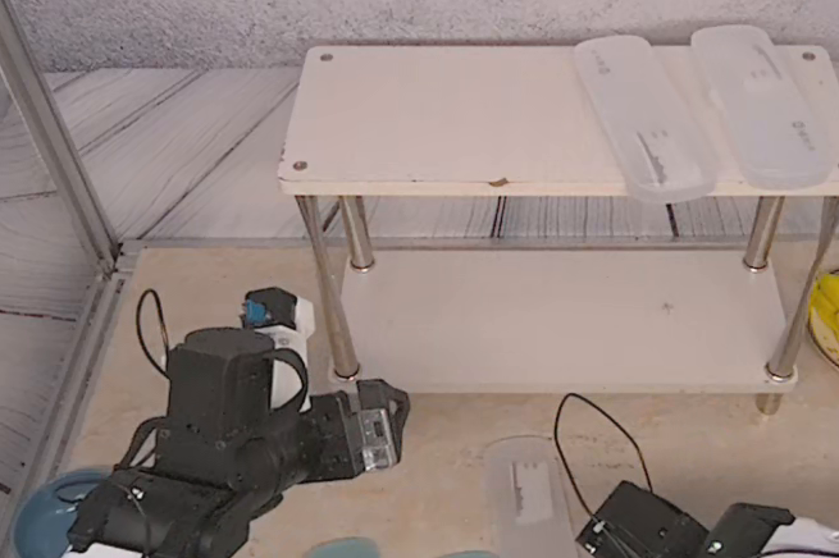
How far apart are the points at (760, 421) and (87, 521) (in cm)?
73.4
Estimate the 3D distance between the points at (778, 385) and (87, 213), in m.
0.855
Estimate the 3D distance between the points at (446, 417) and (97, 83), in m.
0.548
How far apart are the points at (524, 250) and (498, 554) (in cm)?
44.5
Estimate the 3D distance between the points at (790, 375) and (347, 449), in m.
0.525
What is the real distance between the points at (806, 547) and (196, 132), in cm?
85.7
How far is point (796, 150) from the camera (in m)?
0.813
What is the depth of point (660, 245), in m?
1.261
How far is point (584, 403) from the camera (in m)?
0.803
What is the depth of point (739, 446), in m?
1.048
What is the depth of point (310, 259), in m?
0.892
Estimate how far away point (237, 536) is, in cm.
58.6
